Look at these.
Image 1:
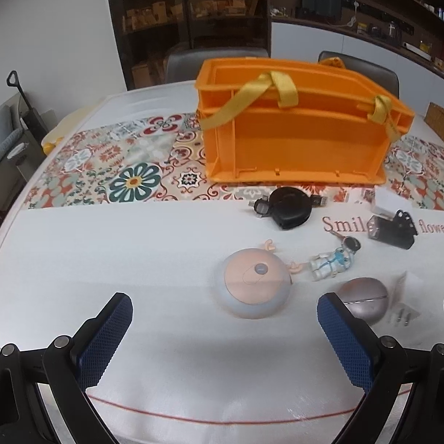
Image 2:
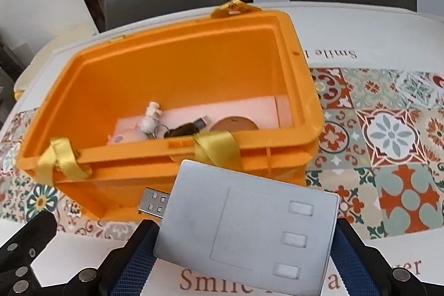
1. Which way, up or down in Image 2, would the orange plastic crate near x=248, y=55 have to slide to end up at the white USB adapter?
down
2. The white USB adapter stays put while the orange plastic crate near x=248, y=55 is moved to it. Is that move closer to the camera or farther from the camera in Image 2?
closer
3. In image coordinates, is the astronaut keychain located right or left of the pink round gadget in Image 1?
right
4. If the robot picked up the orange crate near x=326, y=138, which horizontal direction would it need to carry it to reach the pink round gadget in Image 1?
left
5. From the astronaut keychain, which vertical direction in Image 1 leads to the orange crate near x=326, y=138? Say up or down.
up
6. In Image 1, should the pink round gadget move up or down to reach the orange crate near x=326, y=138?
up
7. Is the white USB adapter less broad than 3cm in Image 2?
no
